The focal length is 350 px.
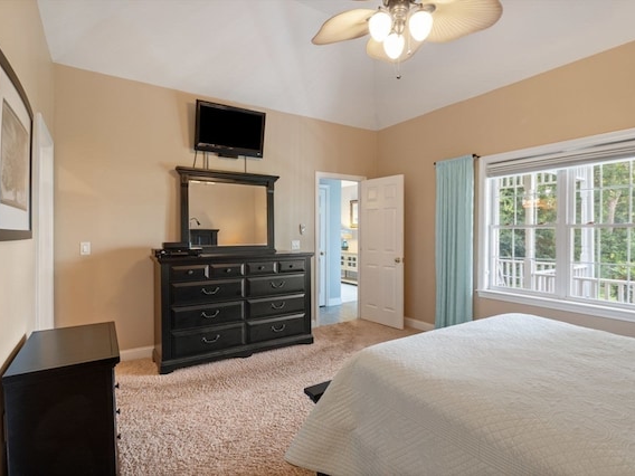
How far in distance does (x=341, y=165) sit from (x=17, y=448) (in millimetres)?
4274

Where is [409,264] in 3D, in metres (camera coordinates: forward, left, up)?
(4.71, -1.25, -0.36)

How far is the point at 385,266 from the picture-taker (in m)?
4.73

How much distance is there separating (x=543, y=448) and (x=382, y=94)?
4.51m

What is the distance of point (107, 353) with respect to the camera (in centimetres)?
154

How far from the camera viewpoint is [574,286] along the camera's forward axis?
10.7ft

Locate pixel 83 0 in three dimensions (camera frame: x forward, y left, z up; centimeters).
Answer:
(283, 187, 190)

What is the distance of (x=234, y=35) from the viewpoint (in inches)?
138

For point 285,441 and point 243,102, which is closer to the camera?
point 285,441

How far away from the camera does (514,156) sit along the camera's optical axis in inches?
139

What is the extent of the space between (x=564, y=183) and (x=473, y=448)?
10.2ft

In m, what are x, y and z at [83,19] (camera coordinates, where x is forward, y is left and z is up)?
(2.96, 1.95, 1.82)

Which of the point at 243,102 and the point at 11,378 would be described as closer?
the point at 11,378

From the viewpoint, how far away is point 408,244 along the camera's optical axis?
4.73 m

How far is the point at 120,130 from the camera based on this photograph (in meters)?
3.44

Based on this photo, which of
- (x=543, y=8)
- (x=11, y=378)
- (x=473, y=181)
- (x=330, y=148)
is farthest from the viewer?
(x=330, y=148)

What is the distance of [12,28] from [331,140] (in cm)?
357

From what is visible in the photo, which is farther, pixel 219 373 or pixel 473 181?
pixel 473 181

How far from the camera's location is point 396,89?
450cm

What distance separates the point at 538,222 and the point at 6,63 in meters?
4.11

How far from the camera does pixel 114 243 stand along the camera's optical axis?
3431 millimetres

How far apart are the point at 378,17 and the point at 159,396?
3.01 meters

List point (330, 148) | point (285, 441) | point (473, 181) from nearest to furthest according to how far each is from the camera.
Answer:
point (285, 441)
point (473, 181)
point (330, 148)
